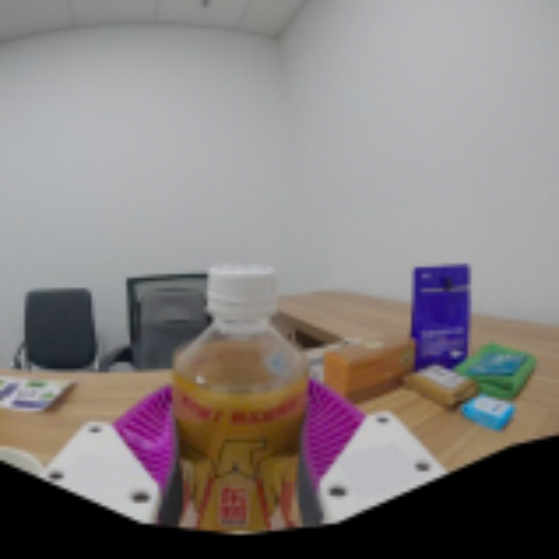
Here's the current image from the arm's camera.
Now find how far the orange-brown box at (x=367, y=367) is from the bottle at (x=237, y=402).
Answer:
Approximately 39.0 centimeters.
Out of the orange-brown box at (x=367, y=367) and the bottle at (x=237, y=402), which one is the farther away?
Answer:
The orange-brown box sits farther back.
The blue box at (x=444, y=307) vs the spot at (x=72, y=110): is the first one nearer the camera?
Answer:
Yes.
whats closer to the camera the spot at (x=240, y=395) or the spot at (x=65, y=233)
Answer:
Pretty sure it's the spot at (x=240, y=395).
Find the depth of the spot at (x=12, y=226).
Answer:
Approximately 116.3 centimeters.
